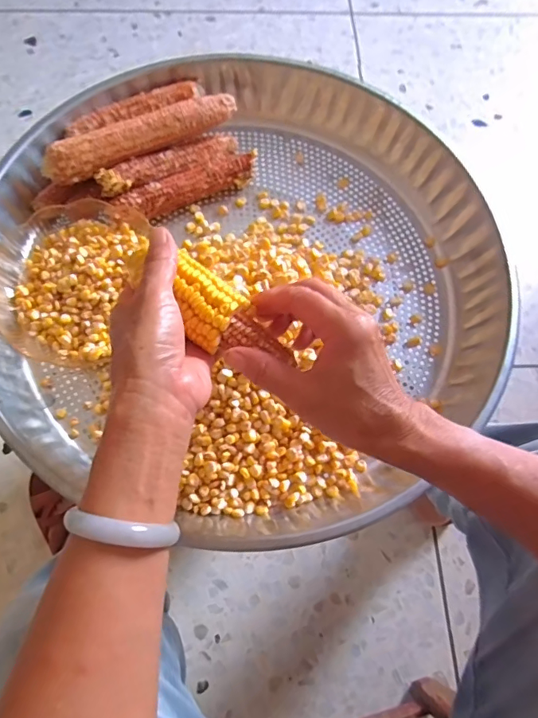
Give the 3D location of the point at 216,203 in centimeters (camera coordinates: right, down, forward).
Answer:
(-6.1, -17.1, 52.3)

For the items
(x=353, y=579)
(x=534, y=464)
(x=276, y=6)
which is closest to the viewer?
(x=534, y=464)

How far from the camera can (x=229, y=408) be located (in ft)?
1.352

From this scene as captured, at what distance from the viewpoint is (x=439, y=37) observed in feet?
3.982

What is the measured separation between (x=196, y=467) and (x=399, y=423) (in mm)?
186

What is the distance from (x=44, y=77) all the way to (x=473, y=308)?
1.068 m

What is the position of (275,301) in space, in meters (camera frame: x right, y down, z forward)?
(0.003, -0.038, 0.316)

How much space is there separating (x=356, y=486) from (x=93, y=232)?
0.359 meters

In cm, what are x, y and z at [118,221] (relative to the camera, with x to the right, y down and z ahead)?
(-15.4, -13.9, 47.0)

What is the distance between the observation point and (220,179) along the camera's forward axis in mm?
506

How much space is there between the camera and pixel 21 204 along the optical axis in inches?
18.44

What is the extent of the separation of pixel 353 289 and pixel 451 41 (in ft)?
3.419

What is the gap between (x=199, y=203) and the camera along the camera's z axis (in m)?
0.524

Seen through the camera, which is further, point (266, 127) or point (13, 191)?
point (266, 127)

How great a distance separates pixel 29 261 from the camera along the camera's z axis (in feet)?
1.480

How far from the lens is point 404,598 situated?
28.03 inches

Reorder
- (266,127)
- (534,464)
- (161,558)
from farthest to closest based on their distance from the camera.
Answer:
(266,127)
(534,464)
(161,558)

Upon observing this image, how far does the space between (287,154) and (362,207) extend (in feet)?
0.360

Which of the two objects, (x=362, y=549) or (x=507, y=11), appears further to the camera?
(x=507, y=11)

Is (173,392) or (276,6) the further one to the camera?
(276,6)

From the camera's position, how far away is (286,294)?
0.310 metres

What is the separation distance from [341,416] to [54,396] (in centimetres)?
27.8

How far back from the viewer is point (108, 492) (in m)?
0.230
